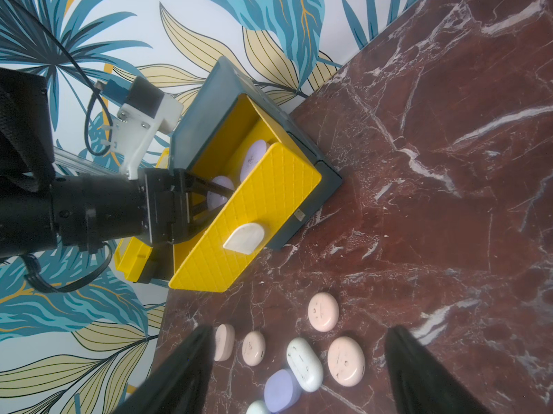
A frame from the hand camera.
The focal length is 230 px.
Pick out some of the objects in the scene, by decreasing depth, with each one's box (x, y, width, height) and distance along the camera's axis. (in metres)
white oval soap: [214, 324, 21, 38], 0.454 m
white oval soap: [242, 331, 23, 35], 0.396 m
white oval soap: [308, 292, 31, 40], 0.332 m
white oval soap: [287, 337, 37, 56], 0.317 m
white oval soap: [240, 140, 30, 43], 0.289 m
white oval soap: [328, 337, 37, 50], 0.285 m

